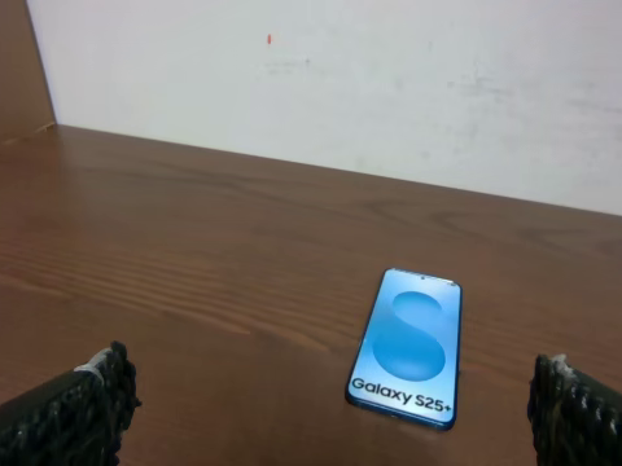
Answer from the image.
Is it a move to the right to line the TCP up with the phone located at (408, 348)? yes
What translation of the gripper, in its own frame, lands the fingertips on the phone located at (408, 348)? 56mm right, 149mm down, 180mm forward
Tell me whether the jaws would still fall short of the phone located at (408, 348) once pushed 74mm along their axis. yes
